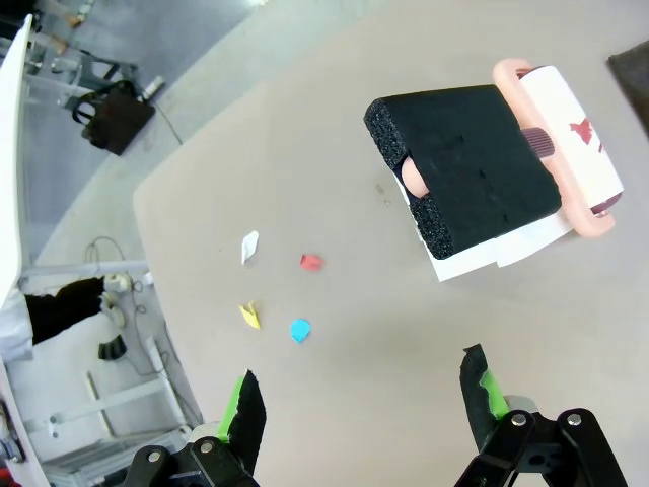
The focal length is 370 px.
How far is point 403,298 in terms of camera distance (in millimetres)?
304

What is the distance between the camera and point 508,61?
20.9 centimetres

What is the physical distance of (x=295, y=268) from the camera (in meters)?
0.348

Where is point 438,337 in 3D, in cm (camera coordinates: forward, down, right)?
(29.1, 7.3, 9.5)

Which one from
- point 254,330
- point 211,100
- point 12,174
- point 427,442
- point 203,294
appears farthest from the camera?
point 211,100

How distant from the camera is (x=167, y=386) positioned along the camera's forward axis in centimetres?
157.4

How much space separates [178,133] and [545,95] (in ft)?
6.112

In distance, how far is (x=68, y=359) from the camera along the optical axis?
2.133 metres

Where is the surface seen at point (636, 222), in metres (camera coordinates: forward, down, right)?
(0.217, -0.021, 0.249)

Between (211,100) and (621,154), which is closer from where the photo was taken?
(621,154)

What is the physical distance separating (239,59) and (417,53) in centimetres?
156.5

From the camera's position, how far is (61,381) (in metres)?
2.192

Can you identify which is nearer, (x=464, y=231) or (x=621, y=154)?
(x=464, y=231)

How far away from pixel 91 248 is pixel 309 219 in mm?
2333

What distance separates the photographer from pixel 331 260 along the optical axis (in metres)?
0.332

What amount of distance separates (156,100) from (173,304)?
6.091 feet

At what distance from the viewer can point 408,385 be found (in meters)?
0.302

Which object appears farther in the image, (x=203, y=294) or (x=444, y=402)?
(x=203, y=294)

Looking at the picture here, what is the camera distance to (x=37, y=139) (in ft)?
8.294

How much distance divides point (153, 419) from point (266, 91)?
1855 millimetres

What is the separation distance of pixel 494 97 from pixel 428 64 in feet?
0.437

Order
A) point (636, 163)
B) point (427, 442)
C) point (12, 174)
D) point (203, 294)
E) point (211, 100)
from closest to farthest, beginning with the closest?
point (636, 163), point (427, 442), point (203, 294), point (12, 174), point (211, 100)

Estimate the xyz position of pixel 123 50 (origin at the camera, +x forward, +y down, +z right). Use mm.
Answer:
(2031, -1387, -1402)
